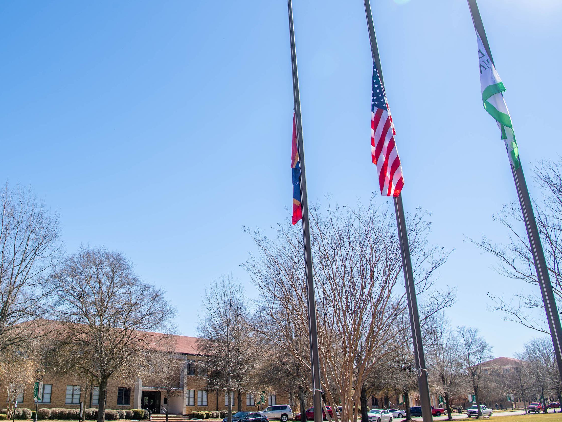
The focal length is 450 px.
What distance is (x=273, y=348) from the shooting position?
87.4 feet

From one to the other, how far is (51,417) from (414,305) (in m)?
40.0

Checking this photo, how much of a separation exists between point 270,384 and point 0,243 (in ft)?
67.3

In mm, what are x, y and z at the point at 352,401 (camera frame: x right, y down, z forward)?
(1811, 4813, 11276)

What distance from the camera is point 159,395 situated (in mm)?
49448

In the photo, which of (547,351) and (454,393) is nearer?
(454,393)

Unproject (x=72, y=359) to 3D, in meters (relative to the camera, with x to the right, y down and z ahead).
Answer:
(-13.19, 9.42, 28.16)

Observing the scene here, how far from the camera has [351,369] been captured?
11158 millimetres

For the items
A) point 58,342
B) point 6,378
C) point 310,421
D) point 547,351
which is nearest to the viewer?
point 58,342

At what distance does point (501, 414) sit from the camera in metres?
56.3

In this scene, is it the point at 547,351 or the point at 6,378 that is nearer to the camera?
the point at 6,378

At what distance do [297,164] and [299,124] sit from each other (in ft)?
3.07

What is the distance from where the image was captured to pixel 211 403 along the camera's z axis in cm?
4992

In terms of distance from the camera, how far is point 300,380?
3008 cm

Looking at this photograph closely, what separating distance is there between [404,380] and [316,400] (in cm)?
2658

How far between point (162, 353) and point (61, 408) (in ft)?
51.2

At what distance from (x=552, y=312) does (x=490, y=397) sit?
7726cm

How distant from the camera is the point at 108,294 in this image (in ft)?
98.9

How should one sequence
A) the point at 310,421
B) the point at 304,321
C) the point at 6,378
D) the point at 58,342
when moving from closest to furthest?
1. the point at 304,321
2. the point at 58,342
3. the point at 6,378
4. the point at 310,421

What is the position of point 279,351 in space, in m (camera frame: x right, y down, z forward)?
(-0.09, 7.43, 23.55)

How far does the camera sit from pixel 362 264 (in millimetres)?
11661

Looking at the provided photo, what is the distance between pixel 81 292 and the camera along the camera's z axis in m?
29.2
